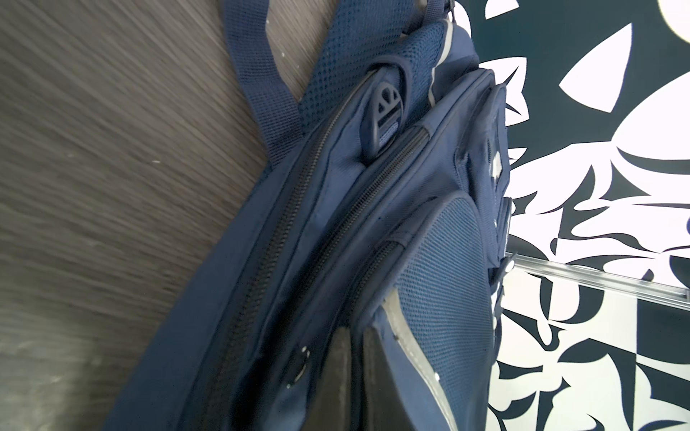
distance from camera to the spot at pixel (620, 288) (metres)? Looks like 0.642 m.
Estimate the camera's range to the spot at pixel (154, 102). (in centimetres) Close to 9.4 cm.
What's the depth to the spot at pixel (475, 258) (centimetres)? 17.1 cm, roughly.
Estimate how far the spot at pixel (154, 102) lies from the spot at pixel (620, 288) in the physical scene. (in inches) I'd say 39.2 in.
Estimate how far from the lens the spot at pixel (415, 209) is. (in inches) Around 4.8 in.
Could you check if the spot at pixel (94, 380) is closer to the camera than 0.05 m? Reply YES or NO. NO
